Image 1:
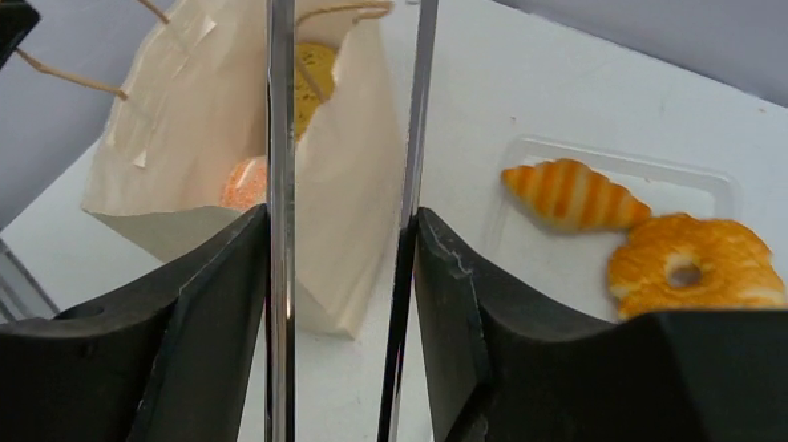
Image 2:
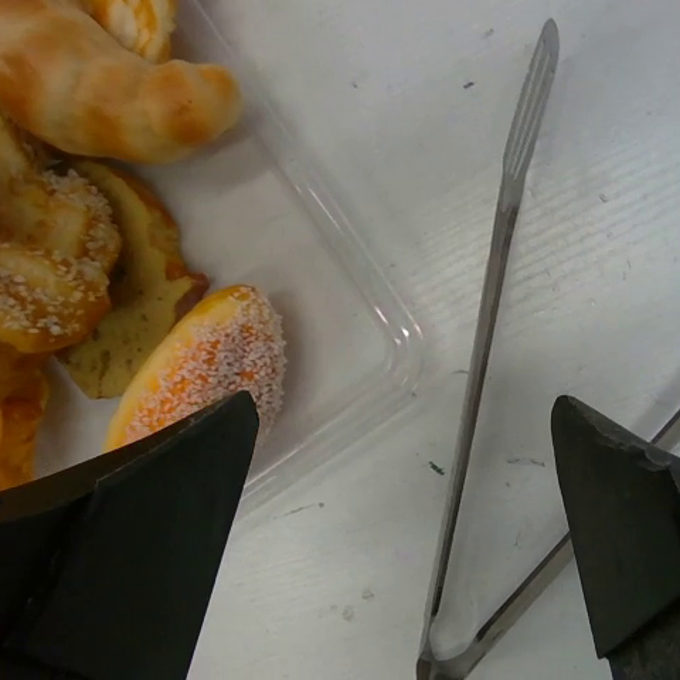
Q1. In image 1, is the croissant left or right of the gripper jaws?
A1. right

